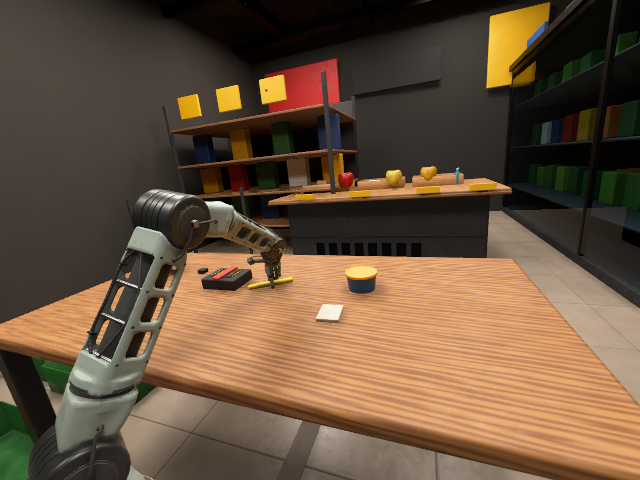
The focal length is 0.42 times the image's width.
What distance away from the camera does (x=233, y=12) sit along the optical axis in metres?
5.566

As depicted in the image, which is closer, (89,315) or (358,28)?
(89,315)

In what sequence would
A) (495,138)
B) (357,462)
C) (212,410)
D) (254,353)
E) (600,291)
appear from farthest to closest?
(495,138) → (600,291) → (212,410) → (357,462) → (254,353)

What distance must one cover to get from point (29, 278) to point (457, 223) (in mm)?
4745

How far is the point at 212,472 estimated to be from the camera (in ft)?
4.196

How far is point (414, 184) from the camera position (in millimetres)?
3668

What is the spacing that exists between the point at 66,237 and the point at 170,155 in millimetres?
2010

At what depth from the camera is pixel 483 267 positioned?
1.098 meters

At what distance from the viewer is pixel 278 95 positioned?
368.5cm

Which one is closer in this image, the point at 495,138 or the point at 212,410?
the point at 212,410

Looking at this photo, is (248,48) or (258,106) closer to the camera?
(248,48)

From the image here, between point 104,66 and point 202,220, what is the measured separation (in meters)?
4.659

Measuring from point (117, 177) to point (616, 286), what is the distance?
5661 mm

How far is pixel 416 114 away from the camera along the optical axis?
6.020m

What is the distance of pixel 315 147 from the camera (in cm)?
547.2

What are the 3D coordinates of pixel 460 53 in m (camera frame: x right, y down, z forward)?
(2.730, -3.623, 5.489)

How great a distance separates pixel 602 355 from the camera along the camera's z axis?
174.1cm

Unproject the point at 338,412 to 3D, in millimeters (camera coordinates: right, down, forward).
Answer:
(35, 322, 528)

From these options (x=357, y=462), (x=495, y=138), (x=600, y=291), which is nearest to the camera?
(x=357, y=462)

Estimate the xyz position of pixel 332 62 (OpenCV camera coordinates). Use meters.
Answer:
(0.273, -3.878, 6.173)

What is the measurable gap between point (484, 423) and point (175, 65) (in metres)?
6.079

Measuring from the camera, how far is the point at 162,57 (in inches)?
179.71

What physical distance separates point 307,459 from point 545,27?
5531 millimetres
